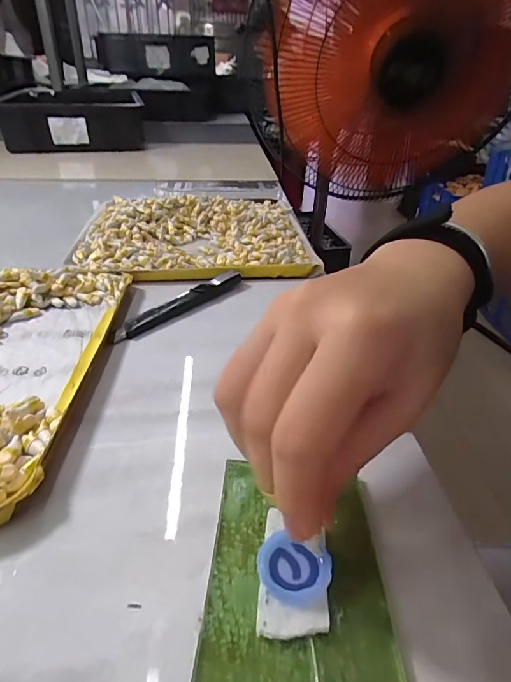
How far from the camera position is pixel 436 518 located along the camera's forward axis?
191 millimetres

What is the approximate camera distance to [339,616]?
0.147 metres

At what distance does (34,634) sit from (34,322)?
224 millimetres

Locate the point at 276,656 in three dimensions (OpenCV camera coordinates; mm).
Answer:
(7, 104, 137)

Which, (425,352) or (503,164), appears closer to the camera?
(425,352)

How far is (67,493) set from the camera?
0.629ft

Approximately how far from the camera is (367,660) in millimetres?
137

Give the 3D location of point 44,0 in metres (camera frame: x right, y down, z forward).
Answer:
(-0.525, -0.848, 1.035)

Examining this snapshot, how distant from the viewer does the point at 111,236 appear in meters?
0.406

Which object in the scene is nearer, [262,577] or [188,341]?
[262,577]

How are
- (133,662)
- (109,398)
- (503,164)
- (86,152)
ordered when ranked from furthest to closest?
(503,164) → (86,152) → (109,398) → (133,662)

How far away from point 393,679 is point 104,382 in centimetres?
20.5

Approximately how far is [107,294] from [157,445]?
0.169m

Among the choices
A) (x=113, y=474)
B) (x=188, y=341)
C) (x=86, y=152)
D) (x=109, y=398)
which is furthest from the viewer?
(x=86, y=152)

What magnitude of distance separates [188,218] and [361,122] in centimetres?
44.4

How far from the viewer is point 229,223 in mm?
475

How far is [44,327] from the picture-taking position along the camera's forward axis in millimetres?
307

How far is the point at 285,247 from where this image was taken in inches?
16.91

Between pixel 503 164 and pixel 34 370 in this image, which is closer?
pixel 34 370

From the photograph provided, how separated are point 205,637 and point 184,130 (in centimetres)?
139.8

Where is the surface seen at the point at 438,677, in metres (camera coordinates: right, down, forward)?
(0.060, 0.111, 0.137)

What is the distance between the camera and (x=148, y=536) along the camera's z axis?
0.579 feet

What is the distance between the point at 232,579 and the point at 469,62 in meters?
1.110
